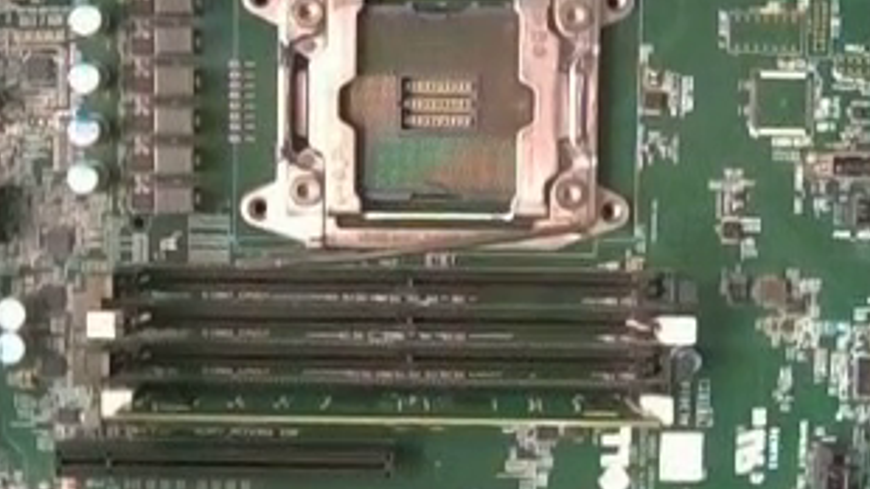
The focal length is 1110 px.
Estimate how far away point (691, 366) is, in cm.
29.1
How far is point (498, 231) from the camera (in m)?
0.297
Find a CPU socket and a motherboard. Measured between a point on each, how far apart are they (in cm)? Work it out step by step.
CPU socket: at (436, 80), depth: about 29.4 cm
Motherboard: at (385, 175), depth: about 29.5 cm
Gap across the image: about 2.9 cm
Depth gap = 29.5 - 29.4 = 0.1 cm
Straight-line distance = sqrt(gap across the image^2 + depth gap^2) = sqrt(2.9^2 + 0.1^2) = 2.9 cm
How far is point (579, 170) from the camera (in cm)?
29.3
